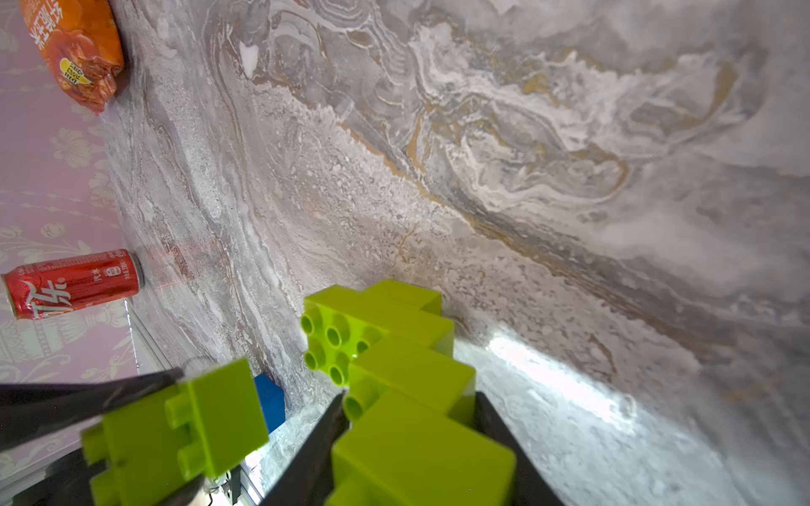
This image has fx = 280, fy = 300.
Input: Scanning the image column by column from left to right, which do you reach first, the lime green brick seen at (x=400, y=366) or the green lego seen at (x=170, y=438)?
Output: The green lego
Input: If a laser pointer held at the green lego seen at (x=170, y=438) put its dot on the lime green brick seen at (x=400, y=366), in which direction across the image was it shining, left or right?
Output: Right
